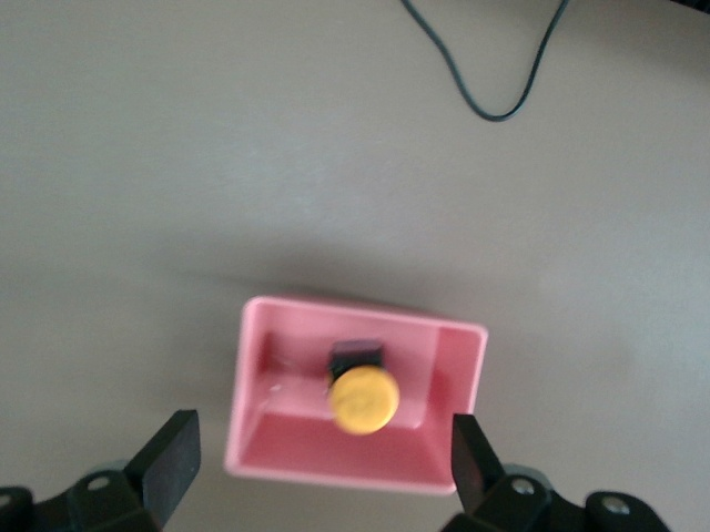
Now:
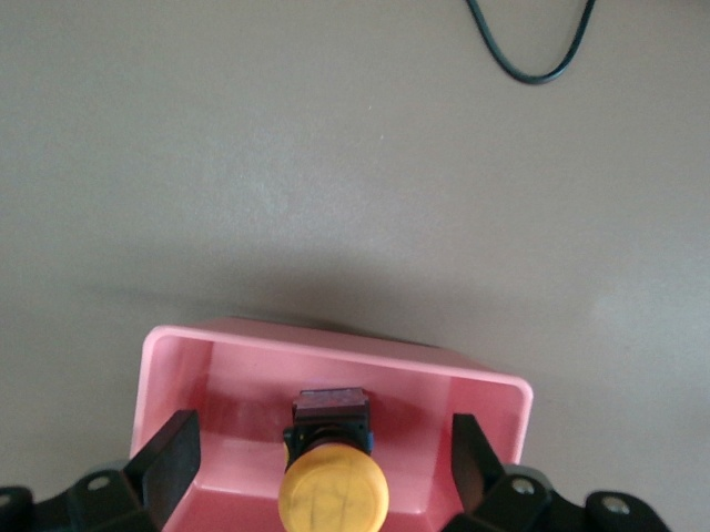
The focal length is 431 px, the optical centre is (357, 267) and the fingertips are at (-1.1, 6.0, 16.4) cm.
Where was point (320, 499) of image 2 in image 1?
[355, 398]
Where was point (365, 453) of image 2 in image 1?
[382, 372]
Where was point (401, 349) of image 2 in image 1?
[402, 311]
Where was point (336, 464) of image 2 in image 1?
[365, 378]
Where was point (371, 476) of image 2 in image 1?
[386, 384]
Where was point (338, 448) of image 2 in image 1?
[366, 368]
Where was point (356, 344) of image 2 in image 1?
[373, 307]
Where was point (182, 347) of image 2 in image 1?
[264, 311]
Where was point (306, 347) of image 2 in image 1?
[345, 307]
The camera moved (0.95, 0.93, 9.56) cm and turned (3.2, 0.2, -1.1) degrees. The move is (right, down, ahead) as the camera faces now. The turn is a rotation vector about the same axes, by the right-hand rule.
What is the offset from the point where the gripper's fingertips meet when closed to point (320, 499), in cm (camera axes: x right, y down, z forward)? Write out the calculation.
Match in image 1: (355, 398)
Lens distortion: small
Corrected for the turn = (355, 398) rotated by (-3.2, -0.2, 1.1) degrees = (351, 425)
Disparity in y = 425 − 499 = -74 px
Pixels from centre = 425 − 267 = 158 px
Depth = (focal length × move down − pixels from centre × move ahead) / disparity = (431 × 0.93 − 158 × 9.56) / (-74) = (400.83 − 1510.48) / (-74) = -1109.65 / (-74) = 15.0 cm
Right of the camera = (x − centre x) × depth / focal length = (320 − 357) × 15.0 / 431 = -1.3 cm
Down from the camera = (y − centre y) × depth / focal length = (499 − 267) × 15.0 / 431 = 8.1 cm
From the fingertips = (right, down, depth) − fingertips = (-1.3, 8.1, 15.0) − (-1.1, 6.0, 16.4) = (-0.2, 2.1, -1.4) cm
Between the fingers? no
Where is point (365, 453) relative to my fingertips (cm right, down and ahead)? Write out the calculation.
Match in image 1: (382, 372)
Lens distortion: small
Corrected for the turn = (382, 372) rotated by (-3.2, -0.2, 1.1) degrees = (379, 398)
Disparity in y = 398 − 453 = -55 px
Pixels from centre = 398 − 267 = 131 px
Depth = (focal length × move down − pixels from centre × move ahead) / disparity = (431 × 0.93 − 131 × 9.56) / (-55) = (400.83 − 1252.36) / (-55) = -851.53 / (-55) = 15.5 cm
Right of the camera = (x − centre x) × depth / focal length = (365 − 357) × 15.5 / 431 = 0.3 cm
Down from the camera = (y − centre y) × depth / focal length = (453 − 267) × 15.5 / 431 = 6.7 cm
From the fingertips = (right, down, depth) − fingertips = (0.3, 6.7, 15.5) − (-1.1, 6.0, 16.4) = (1.4, 0.7, -0.9) cm
Between the fingers? yes
